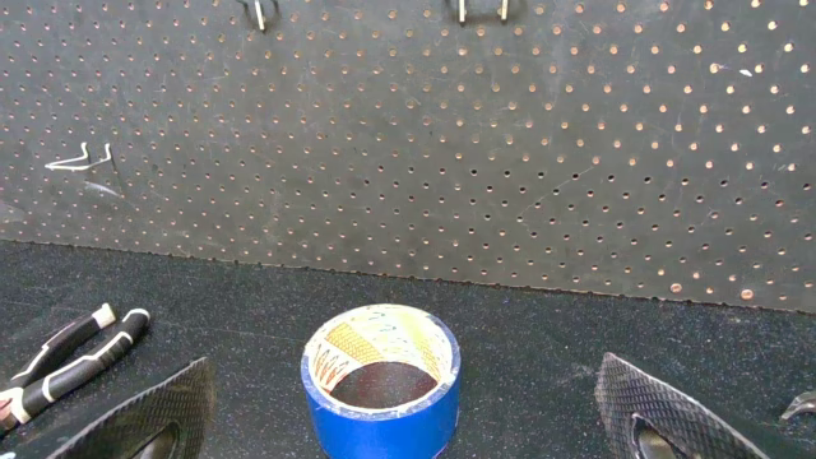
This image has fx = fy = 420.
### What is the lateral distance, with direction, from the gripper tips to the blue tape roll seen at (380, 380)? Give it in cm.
Something like 2.0 centimetres to the left.

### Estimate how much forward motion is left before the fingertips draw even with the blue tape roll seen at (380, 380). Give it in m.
About 0.133 metres along the axis.

